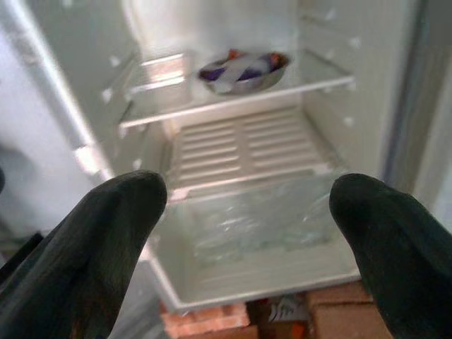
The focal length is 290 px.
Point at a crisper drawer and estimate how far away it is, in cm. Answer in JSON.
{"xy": [250, 232], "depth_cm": 63.2}
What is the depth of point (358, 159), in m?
0.479
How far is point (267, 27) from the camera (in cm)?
60.4
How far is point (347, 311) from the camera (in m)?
0.592
